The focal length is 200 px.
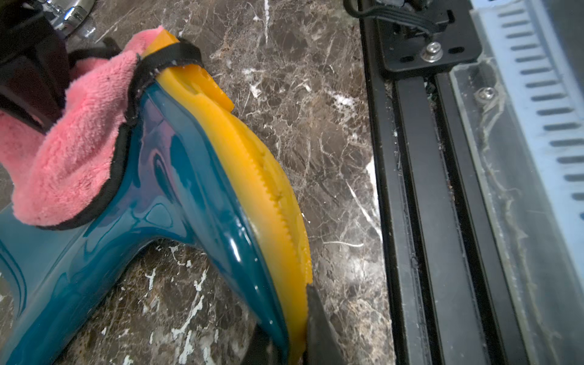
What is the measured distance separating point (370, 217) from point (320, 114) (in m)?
0.10

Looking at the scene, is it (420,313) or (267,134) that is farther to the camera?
(267,134)

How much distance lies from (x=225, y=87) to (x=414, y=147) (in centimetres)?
19.4

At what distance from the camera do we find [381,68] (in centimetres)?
17.8

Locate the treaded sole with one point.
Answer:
(253, 158)

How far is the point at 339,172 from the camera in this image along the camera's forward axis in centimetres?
16.4

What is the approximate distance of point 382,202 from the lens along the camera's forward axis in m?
0.15

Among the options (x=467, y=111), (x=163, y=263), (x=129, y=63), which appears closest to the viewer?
(x=129, y=63)

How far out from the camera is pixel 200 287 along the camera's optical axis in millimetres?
161

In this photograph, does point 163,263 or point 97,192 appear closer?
point 97,192

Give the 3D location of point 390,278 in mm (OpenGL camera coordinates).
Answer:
(66, -60, -134)

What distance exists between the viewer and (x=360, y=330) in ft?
0.42

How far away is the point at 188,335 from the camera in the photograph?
15.2cm

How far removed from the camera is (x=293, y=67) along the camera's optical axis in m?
0.21

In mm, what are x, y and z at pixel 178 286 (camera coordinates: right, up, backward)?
(-90, -80, -166)

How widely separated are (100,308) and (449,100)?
33.2cm

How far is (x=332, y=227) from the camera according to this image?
15.2cm

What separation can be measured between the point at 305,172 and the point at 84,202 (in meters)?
0.15
